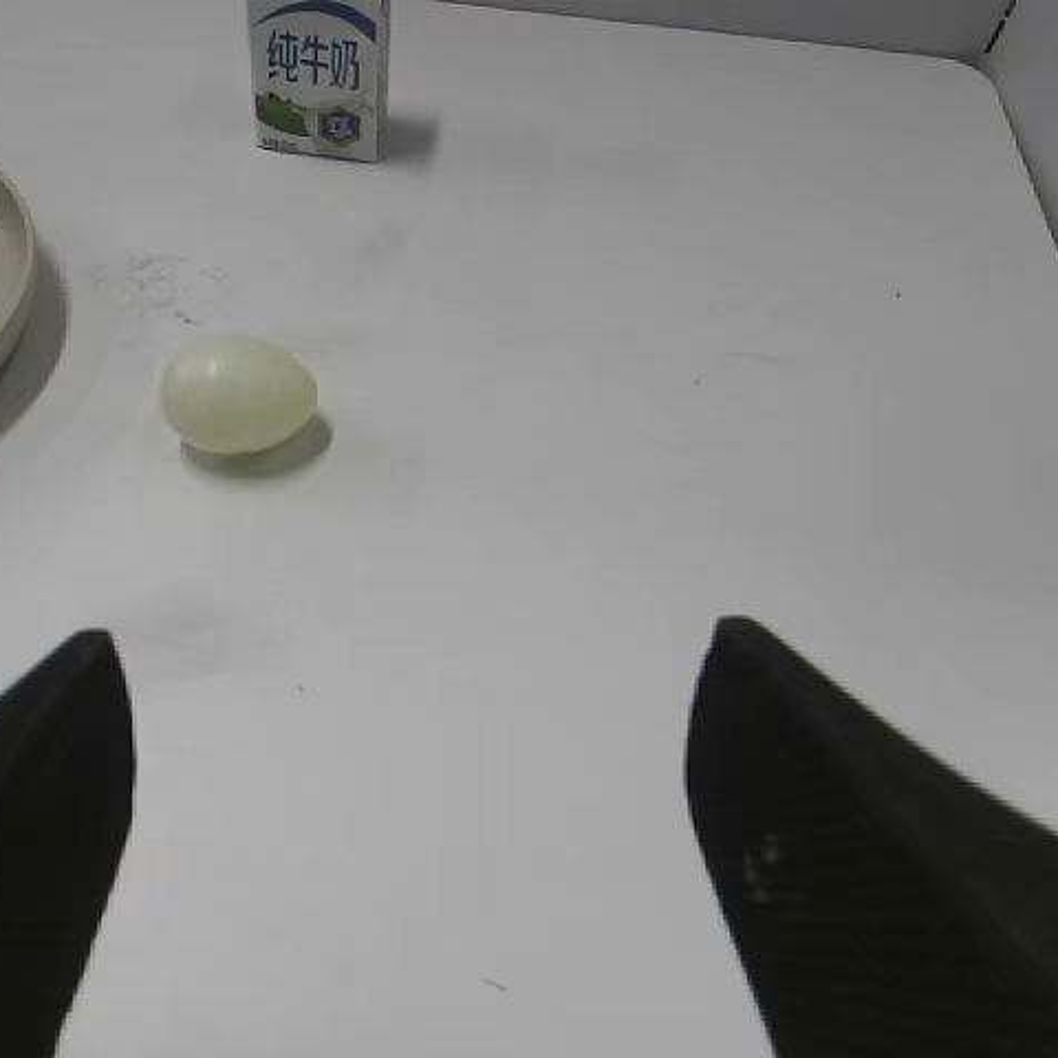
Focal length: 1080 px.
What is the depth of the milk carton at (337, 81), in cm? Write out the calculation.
True size: about 6.7 cm
Edge pixels: (252, 81), (386, 81)
Size in pixels = 386 - 252 = 134 px
Distance = focal length * true size / size in pixels = 1080 * 6.7 / 134 = 54.0 cm
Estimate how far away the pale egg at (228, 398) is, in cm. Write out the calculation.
True size: about 5.6 cm
Edge pixels: (159, 398), (318, 398)
Size in pixels = 318 - 159 = 159 px
Distance = focal length * true size / size in pixels = 1080 * 5.6 / 159 = 38.0 cm
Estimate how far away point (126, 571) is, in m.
0.387
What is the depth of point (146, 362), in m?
0.455
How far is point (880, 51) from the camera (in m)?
0.626
